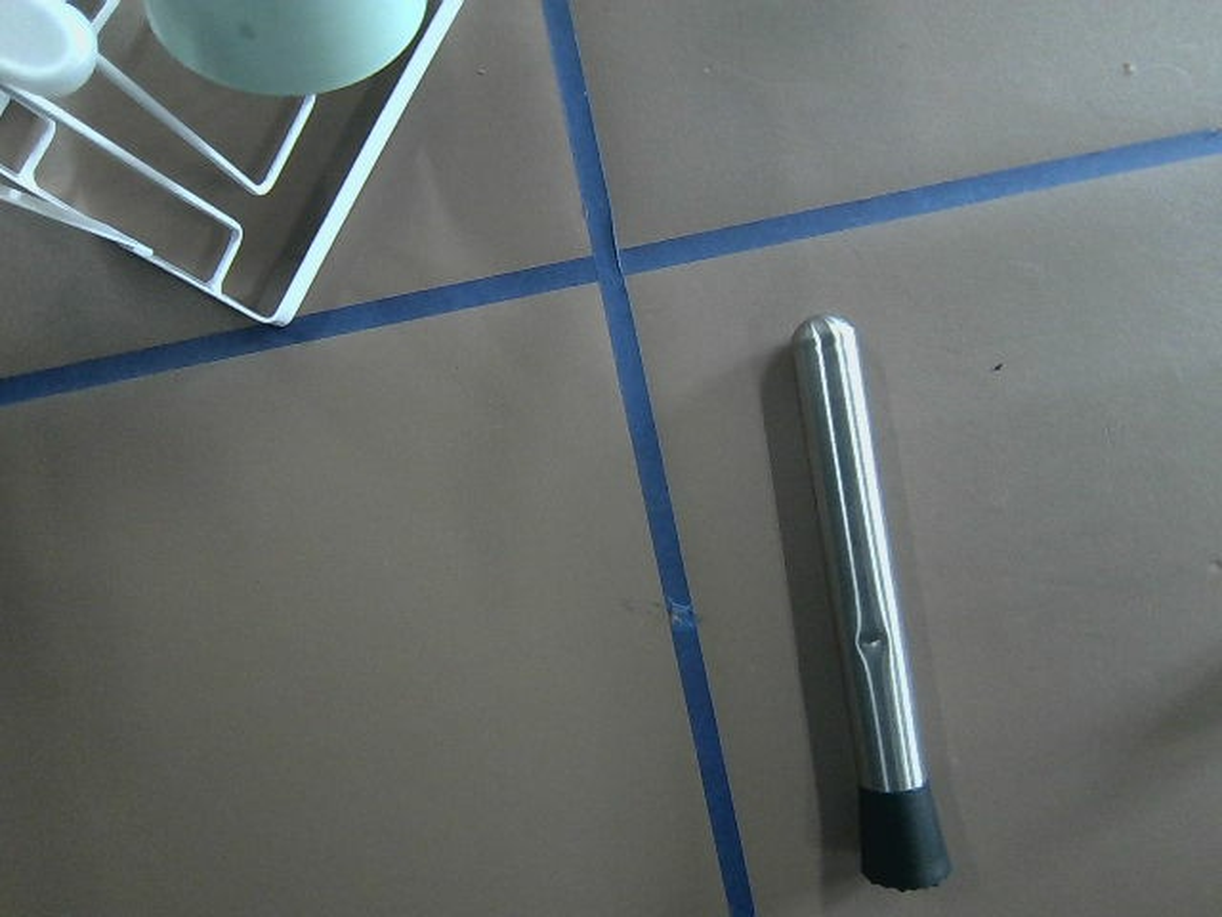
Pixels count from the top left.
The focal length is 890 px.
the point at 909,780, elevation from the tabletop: 2 cm
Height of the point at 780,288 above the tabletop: 0 cm
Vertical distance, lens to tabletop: 34 cm
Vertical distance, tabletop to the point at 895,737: 2 cm
